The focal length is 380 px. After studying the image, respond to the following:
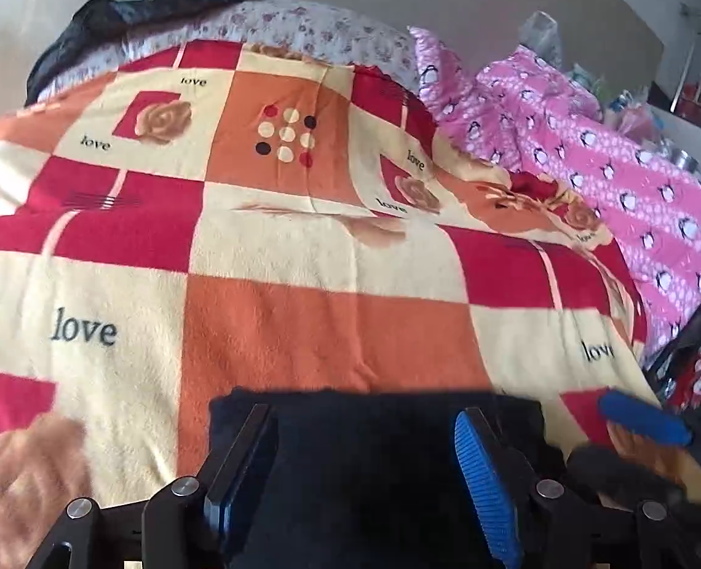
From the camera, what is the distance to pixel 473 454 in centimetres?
9.4

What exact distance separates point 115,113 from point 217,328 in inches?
21.81

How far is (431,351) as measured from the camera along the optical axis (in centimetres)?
30.8

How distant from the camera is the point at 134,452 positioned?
7.08 inches

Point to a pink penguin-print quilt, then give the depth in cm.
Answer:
[635, 182], 74.7 cm

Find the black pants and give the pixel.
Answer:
(371,524)

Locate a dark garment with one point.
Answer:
[143,10]

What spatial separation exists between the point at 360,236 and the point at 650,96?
7.252 feet

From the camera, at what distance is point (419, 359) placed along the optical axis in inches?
11.75

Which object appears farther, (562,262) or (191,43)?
(191,43)

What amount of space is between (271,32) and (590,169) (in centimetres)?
91.5

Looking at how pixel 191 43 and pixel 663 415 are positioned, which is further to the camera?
pixel 191 43

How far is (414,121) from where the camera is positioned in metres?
0.857

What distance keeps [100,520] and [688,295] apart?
1018mm

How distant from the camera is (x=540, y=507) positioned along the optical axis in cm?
6.2

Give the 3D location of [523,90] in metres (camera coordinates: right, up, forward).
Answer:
(0.579, 0.685, 1.084)

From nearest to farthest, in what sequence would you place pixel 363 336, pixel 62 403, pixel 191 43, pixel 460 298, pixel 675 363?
pixel 62 403 → pixel 363 336 → pixel 460 298 → pixel 191 43 → pixel 675 363

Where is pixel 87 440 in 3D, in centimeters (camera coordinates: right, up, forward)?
(-16.0, -8.8, 17.3)

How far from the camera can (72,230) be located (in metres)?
0.256

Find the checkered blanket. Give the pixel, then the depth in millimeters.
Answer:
[308, 317], 288 millimeters

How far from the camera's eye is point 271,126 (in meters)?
0.651
